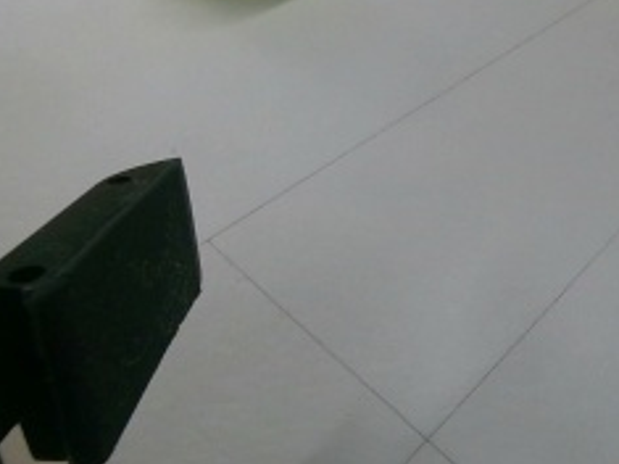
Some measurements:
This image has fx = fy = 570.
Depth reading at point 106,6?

30.3 centimetres

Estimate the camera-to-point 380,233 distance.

18.1 centimetres

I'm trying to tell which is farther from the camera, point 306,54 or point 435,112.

point 306,54

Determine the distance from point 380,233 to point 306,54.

11.4 centimetres

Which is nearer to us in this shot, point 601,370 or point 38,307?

point 38,307

